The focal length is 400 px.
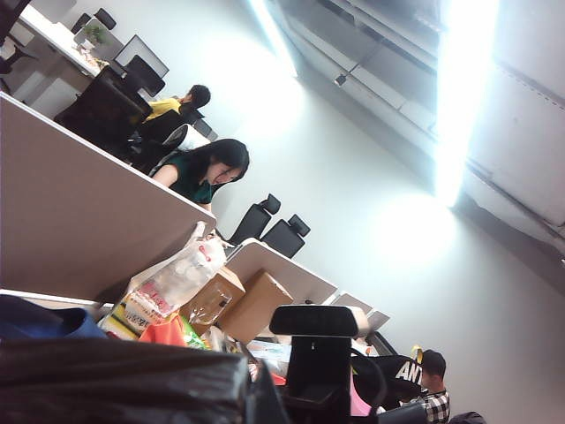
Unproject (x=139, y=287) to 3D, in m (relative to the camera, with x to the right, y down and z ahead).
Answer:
(-0.345, 0.170, 0.917)

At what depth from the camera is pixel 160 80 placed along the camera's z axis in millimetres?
3109

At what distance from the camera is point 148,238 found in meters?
0.910

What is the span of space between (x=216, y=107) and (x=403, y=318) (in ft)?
12.463

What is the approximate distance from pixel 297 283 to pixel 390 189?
3.780 m

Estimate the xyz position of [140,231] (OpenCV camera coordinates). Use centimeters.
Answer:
(-32.7, 4.1, 87.9)

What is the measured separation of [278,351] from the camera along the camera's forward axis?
60.51 inches

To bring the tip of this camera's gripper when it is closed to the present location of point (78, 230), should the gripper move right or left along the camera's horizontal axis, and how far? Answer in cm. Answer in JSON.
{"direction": "left", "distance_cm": 39.6}

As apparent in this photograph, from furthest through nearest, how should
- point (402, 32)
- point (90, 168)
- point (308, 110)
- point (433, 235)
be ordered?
point (308, 110), point (433, 235), point (402, 32), point (90, 168)

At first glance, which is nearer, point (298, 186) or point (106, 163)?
point (106, 163)

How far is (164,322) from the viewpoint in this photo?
0.909m

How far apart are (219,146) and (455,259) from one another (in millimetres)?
3690

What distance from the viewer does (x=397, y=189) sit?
17.178 ft

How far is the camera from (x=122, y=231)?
0.845 m

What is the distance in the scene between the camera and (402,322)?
4.695 meters

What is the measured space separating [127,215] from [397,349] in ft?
14.410

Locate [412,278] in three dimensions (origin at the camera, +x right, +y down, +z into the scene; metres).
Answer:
(1.475, 0.788, 4.827)

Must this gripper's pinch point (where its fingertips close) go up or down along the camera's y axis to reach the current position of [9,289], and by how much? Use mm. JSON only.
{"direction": "down", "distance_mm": 108}

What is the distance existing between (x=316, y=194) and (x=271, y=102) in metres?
1.721

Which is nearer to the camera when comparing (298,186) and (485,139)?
(485,139)

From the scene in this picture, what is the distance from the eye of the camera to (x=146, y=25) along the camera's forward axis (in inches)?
192.30

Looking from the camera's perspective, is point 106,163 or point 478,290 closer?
point 106,163

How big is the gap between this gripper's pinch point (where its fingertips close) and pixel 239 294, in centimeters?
107.6

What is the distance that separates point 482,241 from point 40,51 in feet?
16.215

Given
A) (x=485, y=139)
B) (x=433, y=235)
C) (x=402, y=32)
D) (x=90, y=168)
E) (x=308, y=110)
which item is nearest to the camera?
(x=90, y=168)

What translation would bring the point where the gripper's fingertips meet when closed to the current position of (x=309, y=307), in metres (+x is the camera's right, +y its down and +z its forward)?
(0.025, 0.038, 0.225)

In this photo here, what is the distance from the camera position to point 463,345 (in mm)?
4477
